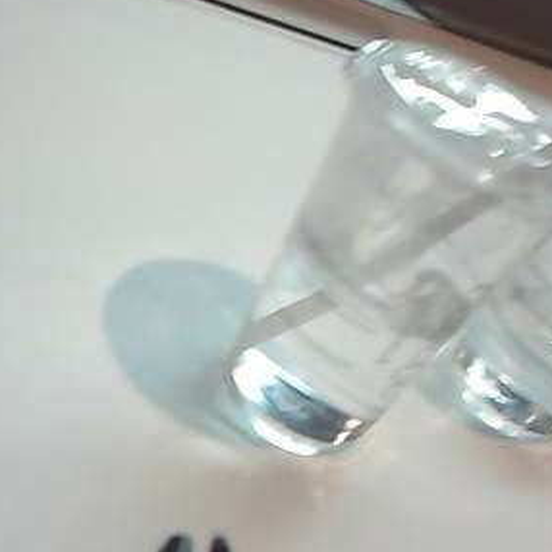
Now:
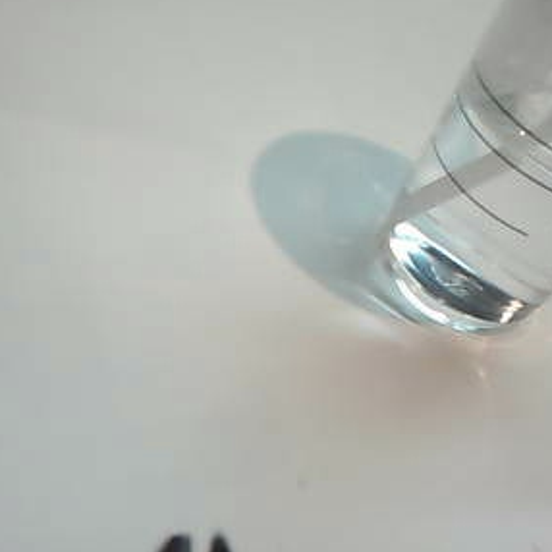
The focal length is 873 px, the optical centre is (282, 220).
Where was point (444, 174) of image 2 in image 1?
[279, 309]
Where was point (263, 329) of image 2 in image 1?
[109, 466]
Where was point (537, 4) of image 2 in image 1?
[346, 172]
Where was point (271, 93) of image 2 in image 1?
[128, 225]
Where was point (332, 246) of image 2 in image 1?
[181, 376]
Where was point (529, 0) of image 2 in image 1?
[340, 167]
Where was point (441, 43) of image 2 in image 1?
[295, 165]
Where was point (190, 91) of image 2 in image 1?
[48, 228]
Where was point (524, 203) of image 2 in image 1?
[346, 340]
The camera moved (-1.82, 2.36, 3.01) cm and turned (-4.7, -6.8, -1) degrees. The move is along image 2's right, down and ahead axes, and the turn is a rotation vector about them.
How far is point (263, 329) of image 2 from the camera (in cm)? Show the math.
Match in image 1: (109, 466)
Lens distortion: small
Corrected for the turn = (109, 466) rotated by (4.7, 6.8, 1) degrees = (214, 385)
Shift in y = 385 - 329 = 56 px
Pixels from centre = 385 - 220 = 165 px
Depth = (focal length * move down - pixels from centre * move ahead) / shift = (873 * 2.36 - 165 * 3.01) / 56 = (2060.28 - 496.65) / 56 = 1563.63 / 56 = 27.9 cm
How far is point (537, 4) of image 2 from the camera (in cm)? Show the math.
Match in image 1: (346, 172)
Lens distortion: small
Corrected for the turn = (346, 172) rotated by (4.7, 6.8, 1) degrees = (454, 100)
Shift in y = 100 - 4 = 96 px
Pixels from centre = 100 - 220 = -120 px
Depth = (focal length * move down - pixels from centre * move ahead) / shift = (873 * 2.36 - (-120) * 3.01) / 96 = (2060.28 - (-361.2)) / 96 = 2421.48 / 96 = 25.2 cm
